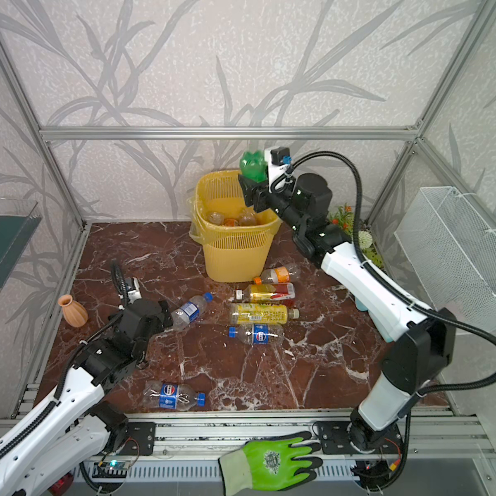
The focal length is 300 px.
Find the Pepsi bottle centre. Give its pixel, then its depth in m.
(254, 334), 0.867 m
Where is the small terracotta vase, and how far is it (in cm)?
(75, 313), 88.7 cm
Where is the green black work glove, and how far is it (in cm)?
(280, 463), 70.4 cm
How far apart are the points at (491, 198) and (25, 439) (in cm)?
107.4
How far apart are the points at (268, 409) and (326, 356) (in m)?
0.229
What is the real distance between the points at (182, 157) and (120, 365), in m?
0.741
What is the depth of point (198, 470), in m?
0.715
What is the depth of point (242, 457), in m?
0.710
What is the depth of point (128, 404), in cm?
80.6
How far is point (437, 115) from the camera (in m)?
0.902
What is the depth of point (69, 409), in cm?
47.0
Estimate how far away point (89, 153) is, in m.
1.031
